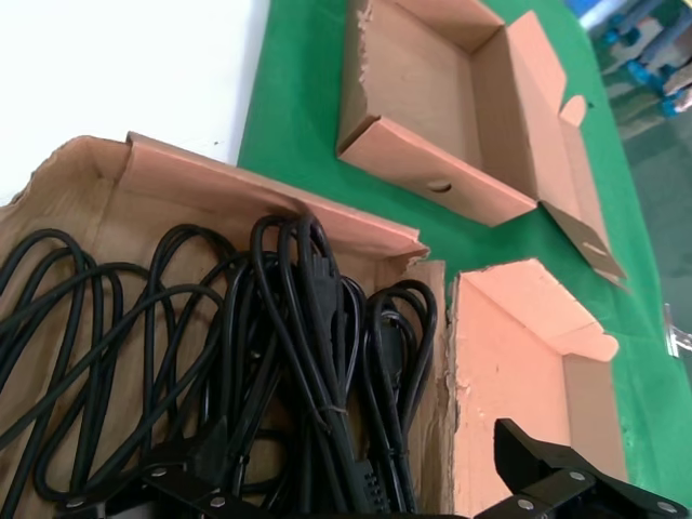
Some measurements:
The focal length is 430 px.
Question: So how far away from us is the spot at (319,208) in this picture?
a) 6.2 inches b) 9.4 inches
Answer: b

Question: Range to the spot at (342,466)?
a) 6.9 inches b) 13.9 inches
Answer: a

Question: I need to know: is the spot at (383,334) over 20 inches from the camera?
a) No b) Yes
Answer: a

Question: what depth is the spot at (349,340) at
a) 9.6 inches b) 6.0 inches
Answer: a

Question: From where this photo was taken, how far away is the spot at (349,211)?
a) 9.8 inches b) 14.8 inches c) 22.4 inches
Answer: a

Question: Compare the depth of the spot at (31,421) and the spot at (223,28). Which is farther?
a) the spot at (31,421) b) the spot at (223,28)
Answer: b

